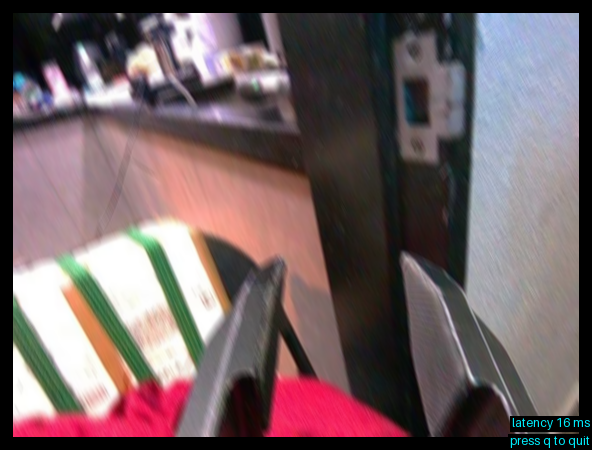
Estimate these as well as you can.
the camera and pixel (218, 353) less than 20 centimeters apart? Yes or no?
Yes.
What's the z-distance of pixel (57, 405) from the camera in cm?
About 26.6 centimeters.
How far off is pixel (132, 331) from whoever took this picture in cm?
Close to 28.7 centimeters.
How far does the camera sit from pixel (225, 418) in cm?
It's 6.3 centimeters away.
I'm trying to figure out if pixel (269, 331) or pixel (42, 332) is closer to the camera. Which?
The nearer one is pixel (269, 331).
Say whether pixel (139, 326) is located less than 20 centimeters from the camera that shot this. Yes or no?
No.
